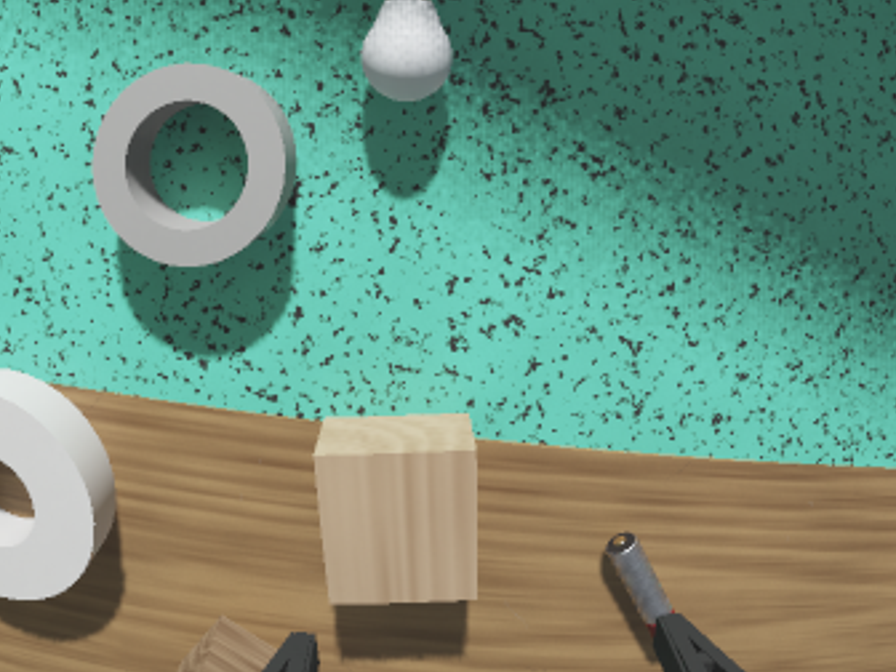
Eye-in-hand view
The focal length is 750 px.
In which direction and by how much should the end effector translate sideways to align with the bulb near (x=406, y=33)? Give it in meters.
0.015 m to the left

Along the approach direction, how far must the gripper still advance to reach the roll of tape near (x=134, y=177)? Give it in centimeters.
~7.5 cm

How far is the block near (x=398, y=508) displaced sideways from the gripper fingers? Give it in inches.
0.7 in to the left

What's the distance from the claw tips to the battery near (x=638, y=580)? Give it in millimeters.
~103 mm

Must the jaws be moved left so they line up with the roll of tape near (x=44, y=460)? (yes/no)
yes

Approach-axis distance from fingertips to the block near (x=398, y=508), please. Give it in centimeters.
~6.1 cm

